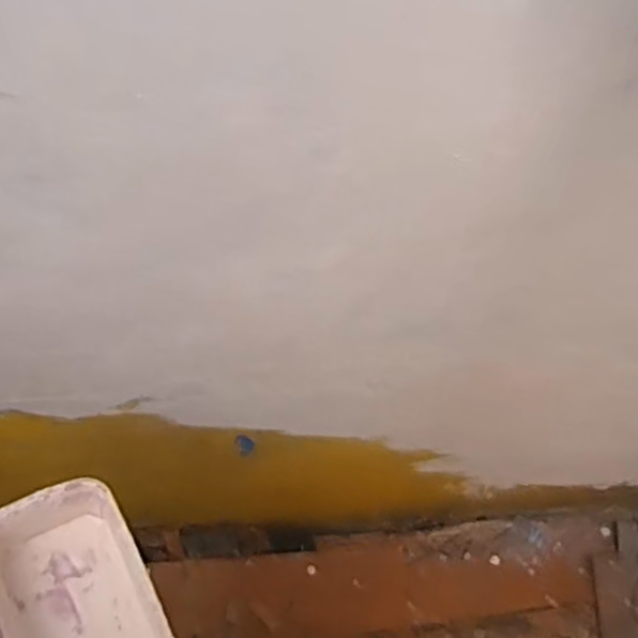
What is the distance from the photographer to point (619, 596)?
4.976 feet

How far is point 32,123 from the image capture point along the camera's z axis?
16.81 inches

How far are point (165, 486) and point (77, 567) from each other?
76.2 centimetres

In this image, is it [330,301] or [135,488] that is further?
[135,488]

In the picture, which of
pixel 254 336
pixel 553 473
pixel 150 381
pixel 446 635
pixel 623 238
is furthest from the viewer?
pixel 446 635

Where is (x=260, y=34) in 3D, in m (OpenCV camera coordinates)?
(-0.032, -0.152, 0.397)

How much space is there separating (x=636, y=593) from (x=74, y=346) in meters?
1.310

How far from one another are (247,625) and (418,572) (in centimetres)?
36.9

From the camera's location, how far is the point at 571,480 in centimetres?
136.5

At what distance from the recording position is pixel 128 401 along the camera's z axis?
82.3cm

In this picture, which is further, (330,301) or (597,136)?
(330,301)

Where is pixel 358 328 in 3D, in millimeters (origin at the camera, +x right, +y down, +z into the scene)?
(38, 10, 742)

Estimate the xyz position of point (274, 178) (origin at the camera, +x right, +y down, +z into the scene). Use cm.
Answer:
(-3.0, -9.4, 49.4)

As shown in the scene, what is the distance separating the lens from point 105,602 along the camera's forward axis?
0.600 metres

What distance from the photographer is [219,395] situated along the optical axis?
2.788 feet

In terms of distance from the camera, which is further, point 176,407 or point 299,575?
point 299,575

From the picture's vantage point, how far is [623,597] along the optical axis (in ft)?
4.963

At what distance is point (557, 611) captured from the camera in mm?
1504

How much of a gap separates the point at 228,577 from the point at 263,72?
1.187m

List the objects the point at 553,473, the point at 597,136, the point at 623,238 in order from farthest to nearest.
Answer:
1. the point at 553,473
2. the point at 623,238
3. the point at 597,136

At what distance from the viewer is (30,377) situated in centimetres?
75.5

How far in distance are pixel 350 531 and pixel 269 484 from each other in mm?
204

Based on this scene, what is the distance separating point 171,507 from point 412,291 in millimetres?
867
